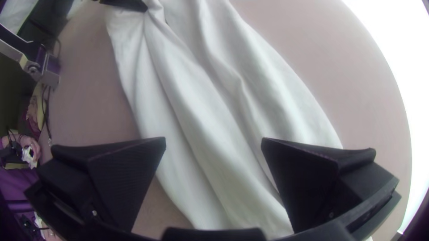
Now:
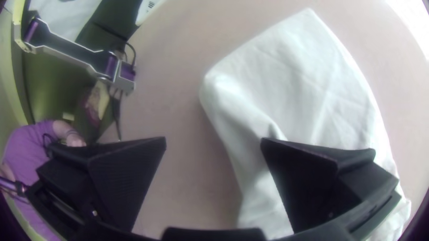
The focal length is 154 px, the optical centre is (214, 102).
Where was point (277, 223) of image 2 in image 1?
[203, 202]
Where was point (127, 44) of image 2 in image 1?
[55, 40]
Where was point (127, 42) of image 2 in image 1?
[56, 38]
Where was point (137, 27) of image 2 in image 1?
[67, 21]
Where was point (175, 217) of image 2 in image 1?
hidden
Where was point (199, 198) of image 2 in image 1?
hidden
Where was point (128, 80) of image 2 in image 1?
[54, 73]
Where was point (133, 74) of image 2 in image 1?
[58, 68]
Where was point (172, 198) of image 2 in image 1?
hidden
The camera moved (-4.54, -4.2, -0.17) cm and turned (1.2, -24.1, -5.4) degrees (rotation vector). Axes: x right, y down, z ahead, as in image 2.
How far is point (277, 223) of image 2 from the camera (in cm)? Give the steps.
In image 1: (203, 202)
Lens distortion: too large to triangulate
Depth ≈ 14.4 cm
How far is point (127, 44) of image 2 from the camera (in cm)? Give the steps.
In image 1: (55, 40)
Lens distortion: too large to triangulate
Depth ≈ 54.7 cm
